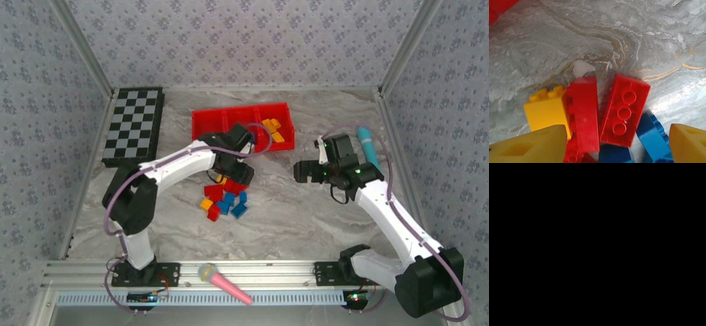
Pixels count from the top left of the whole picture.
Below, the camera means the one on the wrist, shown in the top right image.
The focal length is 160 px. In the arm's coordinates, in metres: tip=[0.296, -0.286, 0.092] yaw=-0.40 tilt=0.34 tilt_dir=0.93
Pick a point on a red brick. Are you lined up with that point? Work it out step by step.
Red brick: at (625, 114)
Spot straight below the gripper: (612, 105)
Error right in the image: about 0.012 m
Error up in the image: about -0.010 m
Image right, in the arm's axes = (cos(yaw), sin(yaw)) = (cos(-0.40), sin(-0.40)) = (0.921, -0.389)
Image up, in the arm's axes = (-sin(yaw), cos(yaw)) = (0.389, 0.921)
Move = error right * image right + error up * image up = 0.012 * (0.921, -0.389) + (-0.010) * (0.389, 0.921) = (0.007, -0.014) m
New position = tip + move = (0.296, -0.286) + (0.007, -0.014) = (0.303, -0.300) m
Distance to move = sqrt(0.007^2 + (-0.014)^2) = 0.016 m
Lined up (within 0.02 m)? 0.016 < 0.02, so yes
